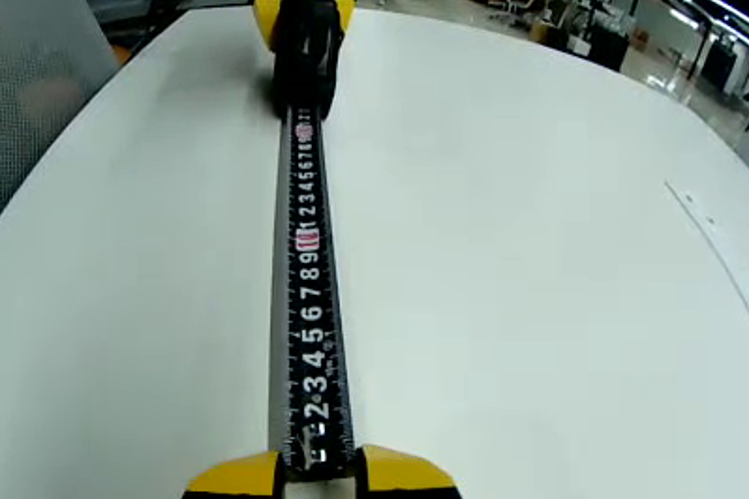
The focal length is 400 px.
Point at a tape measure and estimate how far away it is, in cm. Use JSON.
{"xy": [320, 438], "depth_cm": 12.2}
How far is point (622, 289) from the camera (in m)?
0.20
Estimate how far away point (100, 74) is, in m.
0.33
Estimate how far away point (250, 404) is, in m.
0.14
